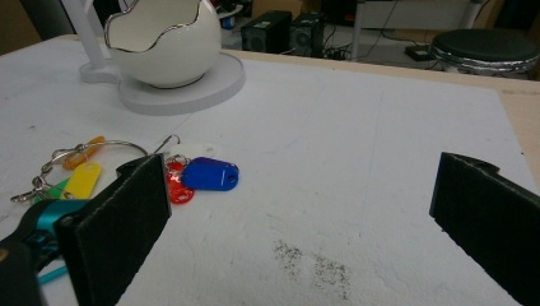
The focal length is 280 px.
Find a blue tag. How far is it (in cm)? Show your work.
Location: (209, 175)
Endpoints: (183, 170), (237, 179)
Size in pixels = √((237 - 183)² + (179 - 170)²) = 55 px
Real size ≈ 4.5 cm
Depth = focal length · real size / size in pixels = 280 · 4.5 / 55 = 22.9 cm
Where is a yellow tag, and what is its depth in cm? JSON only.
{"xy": [83, 180], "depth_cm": 23.2}
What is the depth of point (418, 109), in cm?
30.4
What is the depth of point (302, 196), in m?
0.218
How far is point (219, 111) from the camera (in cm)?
32.1
